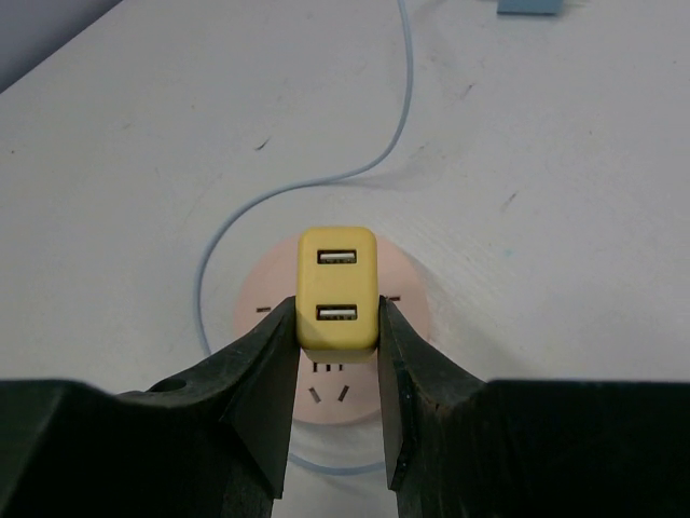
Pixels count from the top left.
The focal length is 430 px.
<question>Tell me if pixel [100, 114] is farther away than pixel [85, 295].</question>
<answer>Yes</answer>
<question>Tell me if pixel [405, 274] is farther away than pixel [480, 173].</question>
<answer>No</answer>
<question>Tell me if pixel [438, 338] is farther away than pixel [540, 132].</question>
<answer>No</answer>
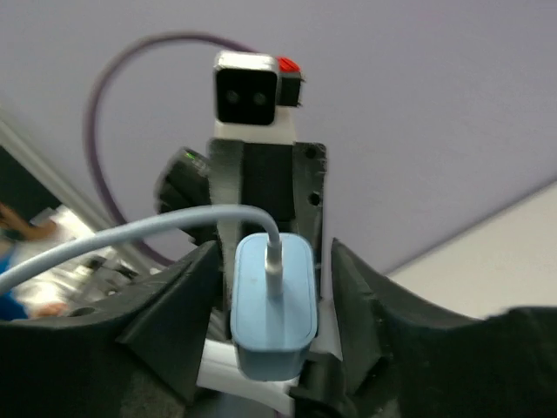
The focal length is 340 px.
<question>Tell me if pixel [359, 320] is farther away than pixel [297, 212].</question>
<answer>No</answer>
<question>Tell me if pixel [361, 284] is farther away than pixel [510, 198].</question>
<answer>No</answer>
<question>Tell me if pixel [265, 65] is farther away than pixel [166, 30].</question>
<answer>No</answer>
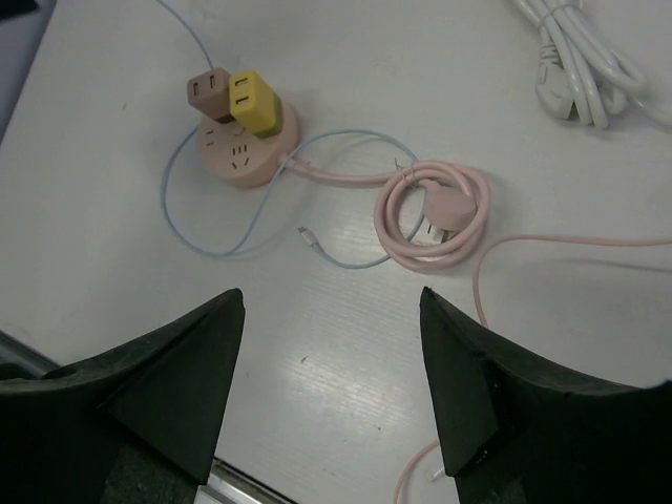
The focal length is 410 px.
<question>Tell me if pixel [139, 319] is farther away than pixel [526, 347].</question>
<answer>Yes</answer>
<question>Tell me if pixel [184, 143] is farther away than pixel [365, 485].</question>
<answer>Yes</answer>
